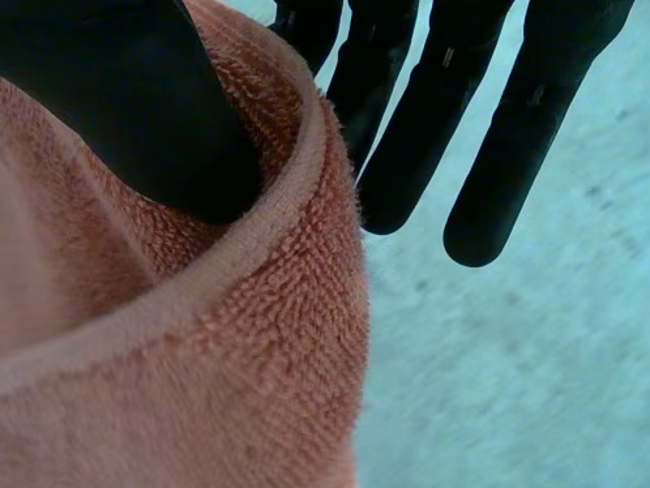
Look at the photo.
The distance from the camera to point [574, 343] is 59 cm.
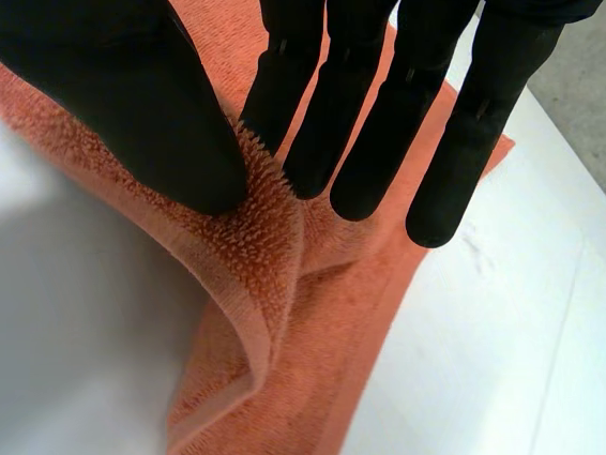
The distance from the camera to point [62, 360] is 14 cm.
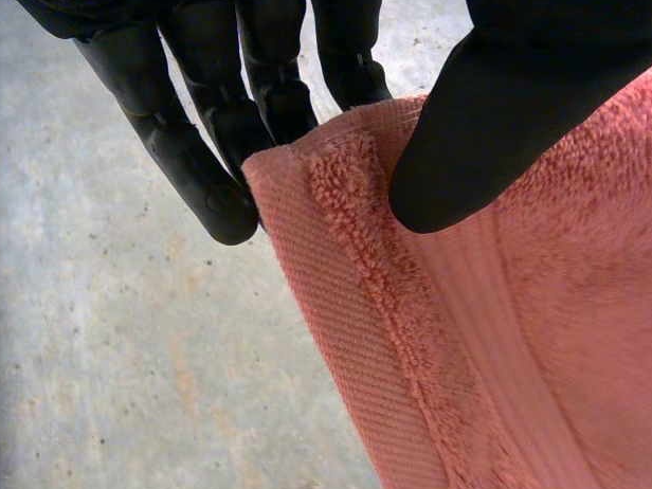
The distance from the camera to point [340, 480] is 44 cm.
